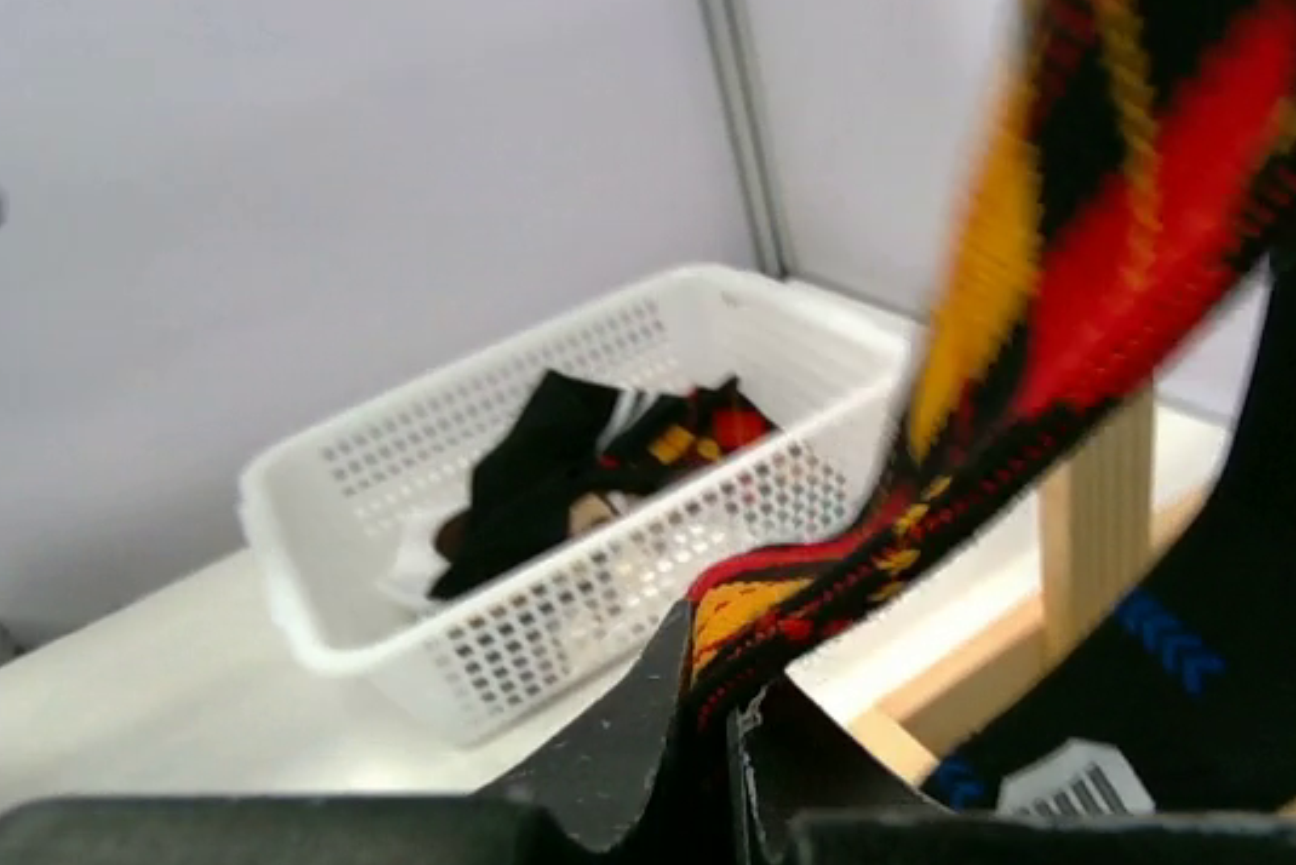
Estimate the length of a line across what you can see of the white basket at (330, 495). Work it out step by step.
Actual size ≈ 34.5 cm
Opposite edges: (286, 634), (908, 346)
Size in the image = √((908 − 286)² + (634 − 346)²) = 685 px
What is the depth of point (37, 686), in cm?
61.8
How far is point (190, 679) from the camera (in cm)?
58.9
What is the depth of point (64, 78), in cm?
61.2
